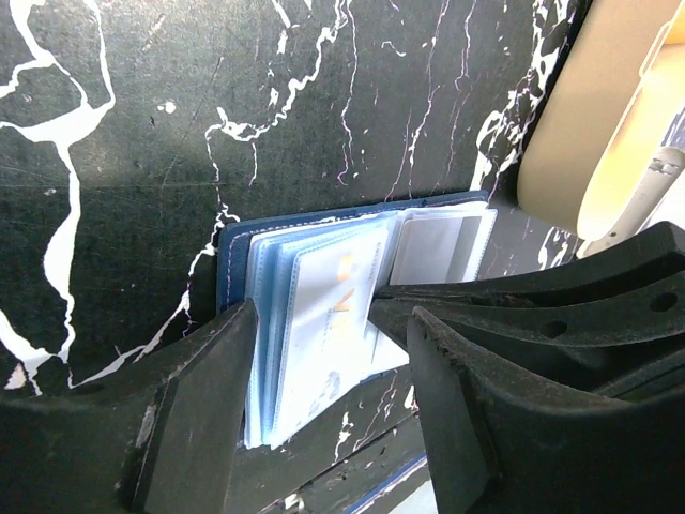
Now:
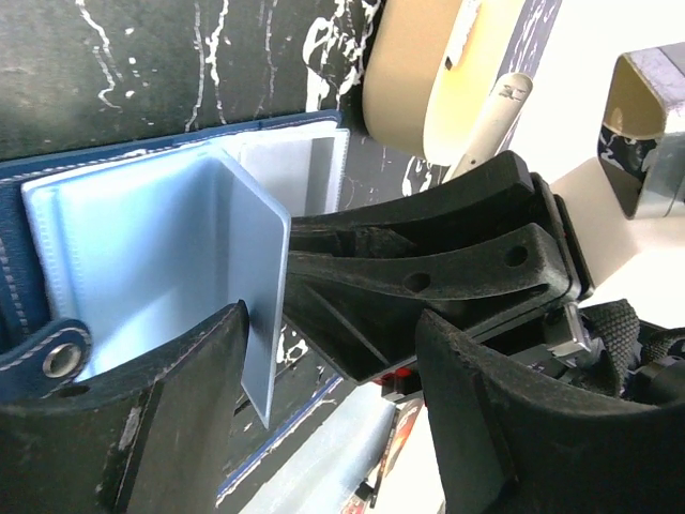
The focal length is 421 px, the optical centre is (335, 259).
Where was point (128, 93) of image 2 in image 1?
[355, 174]
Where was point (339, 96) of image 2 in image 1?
[499, 174]
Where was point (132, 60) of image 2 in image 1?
[362, 151]
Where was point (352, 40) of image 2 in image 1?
[517, 126]
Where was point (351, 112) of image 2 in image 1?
[506, 187]
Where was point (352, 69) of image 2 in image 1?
[513, 150]
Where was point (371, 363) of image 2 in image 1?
hidden
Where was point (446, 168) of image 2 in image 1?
[582, 240]
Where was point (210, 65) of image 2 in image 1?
[410, 152]
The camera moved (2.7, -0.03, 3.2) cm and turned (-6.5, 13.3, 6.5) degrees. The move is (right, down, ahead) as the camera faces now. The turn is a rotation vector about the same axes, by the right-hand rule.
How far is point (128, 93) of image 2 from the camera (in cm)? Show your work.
Same point in image 1: (355, 174)
Lens distortion: small
Corrected for the turn = (355, 174) rotated by (6.5, -13.3, -6.5) degrees = (242, 125)
Disparity in x = 242 - 128 = 114 px
Pixels from centre = 242 - 335 = -93 px
Depth = (focal length · move right - pixels from centre · move ahead) / disparity = (421 · 2.7 - (-93) · 3.2) / 114 = (1136.7 - (-297.6)) / 114 = 1434.3 / 114 = 12.6 cm
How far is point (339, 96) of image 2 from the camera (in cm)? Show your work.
Same point in image 1: (499, 174)
Lens distortion: small
Corrected for the turn = (499, 174) rotated by (6.5, -13.3, -6.5) degrees = (385, 117)
Disparity in x = 385 - 339 = 46 px
Pixels from centre = 385 - 335 = 50 px
Depth = (focal length · move right - pixels from centre · move ahead) / disparity = (421 · 2.7 - 50 · 3.2) / 46 = (1136.7 - 160) / 46 = 976.7 / 46 = 21.2 cm
